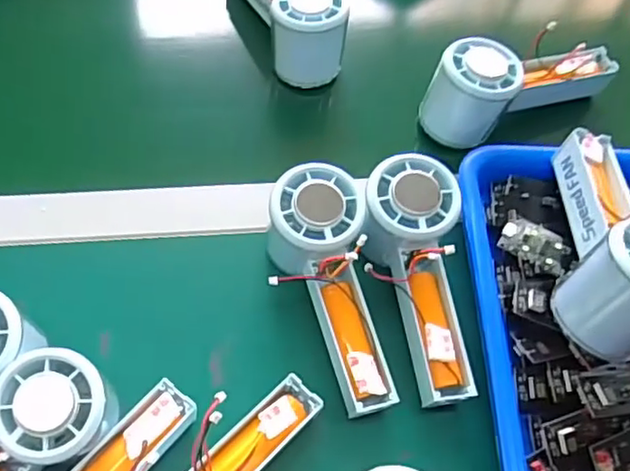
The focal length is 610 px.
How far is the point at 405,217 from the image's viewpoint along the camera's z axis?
38.0 cm

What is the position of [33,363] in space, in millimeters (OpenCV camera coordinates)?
(-146, 67, 302)

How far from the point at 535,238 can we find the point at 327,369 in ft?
0.508

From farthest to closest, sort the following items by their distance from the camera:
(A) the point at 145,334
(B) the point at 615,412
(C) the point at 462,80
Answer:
(C) the point at 462,80 > (A) the point at 145,334 > (B) the point at 615,412

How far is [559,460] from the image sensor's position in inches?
13.97

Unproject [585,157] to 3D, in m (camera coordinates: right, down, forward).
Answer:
(0.167, -0.047, 0.407)

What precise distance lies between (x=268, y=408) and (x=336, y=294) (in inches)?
3.25

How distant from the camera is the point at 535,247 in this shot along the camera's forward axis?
40.1 cm

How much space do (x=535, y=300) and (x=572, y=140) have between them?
0.114 meters

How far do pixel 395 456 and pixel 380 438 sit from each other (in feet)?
0.043

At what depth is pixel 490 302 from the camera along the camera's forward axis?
1.255 ft

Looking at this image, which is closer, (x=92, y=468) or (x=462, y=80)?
(x=92, y=468)

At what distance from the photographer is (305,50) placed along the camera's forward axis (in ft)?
1.576

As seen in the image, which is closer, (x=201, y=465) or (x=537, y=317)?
(x=201, y=465)

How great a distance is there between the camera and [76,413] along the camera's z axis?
0.963ft

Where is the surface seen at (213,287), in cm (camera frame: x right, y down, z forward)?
(-7.0, 3.6, 41.0)

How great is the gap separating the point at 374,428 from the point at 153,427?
13.3 centimetres

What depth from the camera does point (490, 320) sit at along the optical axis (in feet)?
1.235

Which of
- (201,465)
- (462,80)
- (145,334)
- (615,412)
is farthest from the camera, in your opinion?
(462,80)

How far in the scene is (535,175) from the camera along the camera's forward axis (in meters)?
0.445

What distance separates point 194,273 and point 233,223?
0.145 ft

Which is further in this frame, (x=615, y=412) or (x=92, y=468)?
(x=615, y=412)

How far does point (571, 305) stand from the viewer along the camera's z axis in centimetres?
35.1
